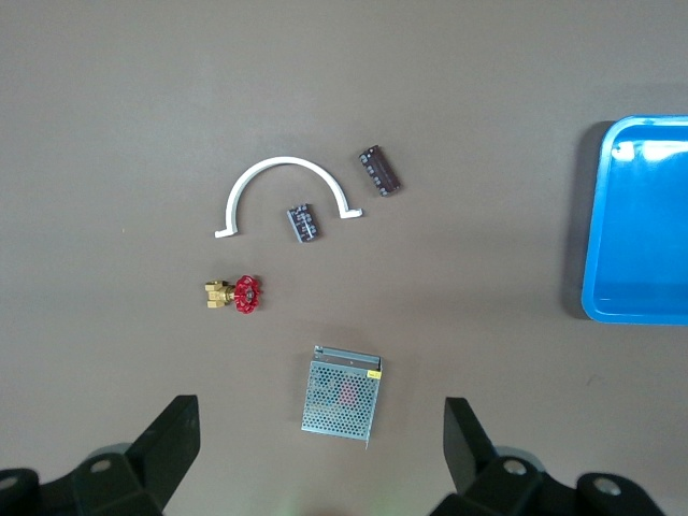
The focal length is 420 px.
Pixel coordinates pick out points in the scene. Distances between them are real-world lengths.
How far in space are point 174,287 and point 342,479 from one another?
1.289 feet

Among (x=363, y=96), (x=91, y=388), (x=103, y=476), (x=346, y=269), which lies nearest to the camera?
(x=103, y=476)

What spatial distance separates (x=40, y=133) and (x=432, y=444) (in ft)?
2.356

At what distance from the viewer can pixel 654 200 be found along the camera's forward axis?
1.783ft

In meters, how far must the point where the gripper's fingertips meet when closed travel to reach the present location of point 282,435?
0.527

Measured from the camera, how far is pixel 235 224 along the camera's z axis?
573mm

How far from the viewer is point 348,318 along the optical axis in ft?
1.964

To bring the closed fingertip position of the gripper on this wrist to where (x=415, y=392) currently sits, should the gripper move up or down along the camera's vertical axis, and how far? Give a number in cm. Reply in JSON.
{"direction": "down", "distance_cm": 13.0}

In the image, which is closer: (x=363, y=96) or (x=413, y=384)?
(x=363, y=96)

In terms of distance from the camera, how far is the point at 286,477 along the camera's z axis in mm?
655

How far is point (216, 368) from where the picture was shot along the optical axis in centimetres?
62.5

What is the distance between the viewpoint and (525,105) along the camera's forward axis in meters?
0.531

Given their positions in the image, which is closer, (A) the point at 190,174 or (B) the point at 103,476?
(B) the point at 103,476

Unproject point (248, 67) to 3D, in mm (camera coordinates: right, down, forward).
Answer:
(-128, -254, 539)

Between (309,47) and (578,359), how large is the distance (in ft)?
1.857

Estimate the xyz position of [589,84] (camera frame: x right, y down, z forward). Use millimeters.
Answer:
(306, -225, 522)

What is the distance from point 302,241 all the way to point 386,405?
27.7cm

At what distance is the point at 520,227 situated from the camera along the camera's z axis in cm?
56.1

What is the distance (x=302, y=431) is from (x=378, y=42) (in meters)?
0.561

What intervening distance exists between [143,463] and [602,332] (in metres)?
0.629

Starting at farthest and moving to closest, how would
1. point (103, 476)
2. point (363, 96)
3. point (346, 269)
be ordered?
point (346, 269), point (363, 96), point (103, 476)

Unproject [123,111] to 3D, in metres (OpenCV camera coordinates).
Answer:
(-0.303, -0.205, 0.558)

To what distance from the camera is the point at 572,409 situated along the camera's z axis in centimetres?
60.7

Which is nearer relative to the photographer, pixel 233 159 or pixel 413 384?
pixel 233 159

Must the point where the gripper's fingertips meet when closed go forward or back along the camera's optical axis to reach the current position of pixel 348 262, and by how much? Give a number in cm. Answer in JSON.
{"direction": "forward", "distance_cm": 41.9}

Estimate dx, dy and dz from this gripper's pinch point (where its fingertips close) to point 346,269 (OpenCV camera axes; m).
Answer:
(0.009, -0.053, 0.421)

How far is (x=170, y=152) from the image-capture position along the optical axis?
22.28 inches
